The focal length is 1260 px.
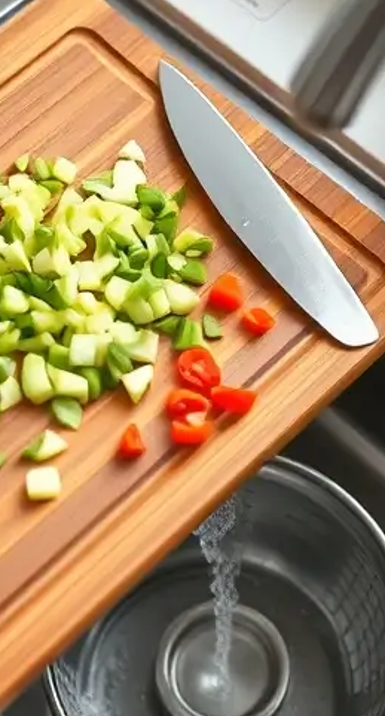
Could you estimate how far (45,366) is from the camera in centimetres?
81

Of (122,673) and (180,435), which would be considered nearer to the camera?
(180,435)

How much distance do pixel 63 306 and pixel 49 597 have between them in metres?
0.20

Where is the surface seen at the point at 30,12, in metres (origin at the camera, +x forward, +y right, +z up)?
(0.93, -0.12, 0.25)

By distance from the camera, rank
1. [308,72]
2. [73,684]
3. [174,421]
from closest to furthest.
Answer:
[308,72], [174,421], [73,684]

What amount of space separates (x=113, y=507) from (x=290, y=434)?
0.41 ft

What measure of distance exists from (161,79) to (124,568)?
36 cm

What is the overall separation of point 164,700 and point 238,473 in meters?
0.32

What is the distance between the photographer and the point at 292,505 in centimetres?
103

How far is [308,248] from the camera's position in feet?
2.80

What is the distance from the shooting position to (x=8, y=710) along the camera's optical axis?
3.13 feet

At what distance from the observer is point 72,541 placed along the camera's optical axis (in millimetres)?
761

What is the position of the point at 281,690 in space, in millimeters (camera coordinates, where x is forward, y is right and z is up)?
(1026, 73, -272)

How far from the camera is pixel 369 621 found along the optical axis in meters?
1.00

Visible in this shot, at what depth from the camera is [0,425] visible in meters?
0.80

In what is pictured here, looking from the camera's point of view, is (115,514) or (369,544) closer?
(115,514)

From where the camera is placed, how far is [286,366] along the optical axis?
825 mm

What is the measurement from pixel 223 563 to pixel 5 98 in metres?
0.42

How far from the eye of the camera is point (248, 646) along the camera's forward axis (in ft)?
3.48

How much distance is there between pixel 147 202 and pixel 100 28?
0.16m

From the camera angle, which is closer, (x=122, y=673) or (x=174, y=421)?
(x=174, y=421)

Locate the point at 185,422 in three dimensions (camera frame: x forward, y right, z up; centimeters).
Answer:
(79, 0, -4)

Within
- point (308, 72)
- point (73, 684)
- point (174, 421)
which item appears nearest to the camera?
point (308, 72)
